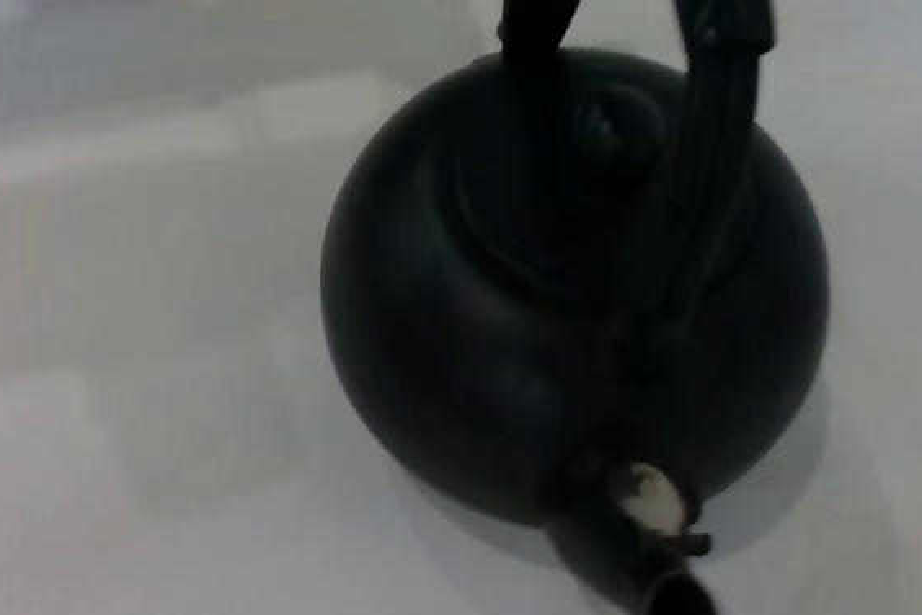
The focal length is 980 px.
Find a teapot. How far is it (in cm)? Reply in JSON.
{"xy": [576, 269], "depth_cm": 20.0}
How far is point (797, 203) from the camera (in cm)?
23.1
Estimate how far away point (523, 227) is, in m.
0.204
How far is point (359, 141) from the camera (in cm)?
32.2
